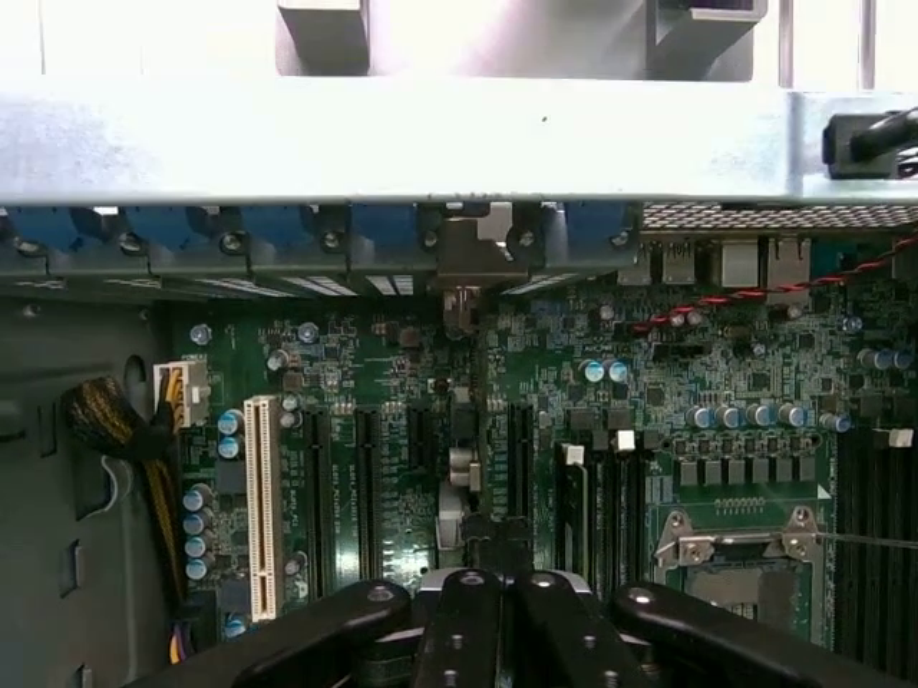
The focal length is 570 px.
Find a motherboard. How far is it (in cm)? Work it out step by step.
Position in the image: (664, 455)
Edges: (181, 460), (838, 460)
Apparent size = 838 - 181 = 657 px
Physical size ~ 27.5 cm
Distance from the camera = focal length * physical size / apparent size = 570 * 27.5 / 657 = 23.9 cm
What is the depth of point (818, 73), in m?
0.256
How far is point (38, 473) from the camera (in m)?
0.151
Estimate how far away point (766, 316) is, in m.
0.237
